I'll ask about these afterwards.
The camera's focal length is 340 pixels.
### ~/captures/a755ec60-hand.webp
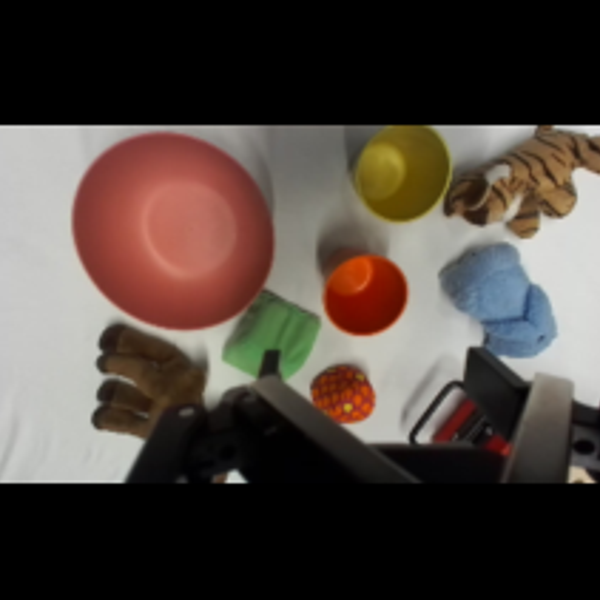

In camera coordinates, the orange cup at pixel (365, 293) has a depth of 387 millimetres.
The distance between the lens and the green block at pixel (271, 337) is 371 millimetres.
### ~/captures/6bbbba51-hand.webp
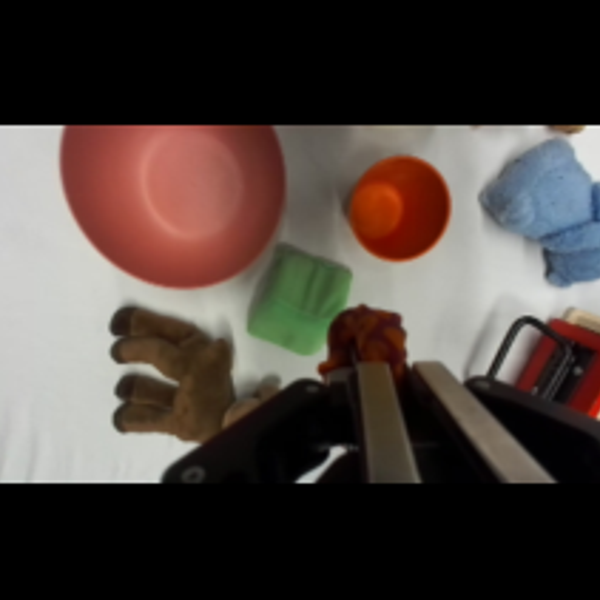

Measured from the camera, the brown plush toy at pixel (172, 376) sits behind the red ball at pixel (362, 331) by 186 millimetres.
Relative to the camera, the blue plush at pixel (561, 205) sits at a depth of 298 millimetres.
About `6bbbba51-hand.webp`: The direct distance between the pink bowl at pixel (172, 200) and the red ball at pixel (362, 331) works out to 271 millimetres.
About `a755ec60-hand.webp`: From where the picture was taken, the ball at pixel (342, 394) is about 389 millimetres away.
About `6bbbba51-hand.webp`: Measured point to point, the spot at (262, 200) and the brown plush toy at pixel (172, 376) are 186 millimetres apart.
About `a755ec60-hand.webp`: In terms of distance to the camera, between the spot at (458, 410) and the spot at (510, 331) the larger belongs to the spot at (458, 410).
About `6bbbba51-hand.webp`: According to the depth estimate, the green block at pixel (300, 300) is 322 millimetres from the camera.
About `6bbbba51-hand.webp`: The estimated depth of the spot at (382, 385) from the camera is 102 millimetres.
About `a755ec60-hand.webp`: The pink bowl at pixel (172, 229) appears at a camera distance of 364 millimetres.
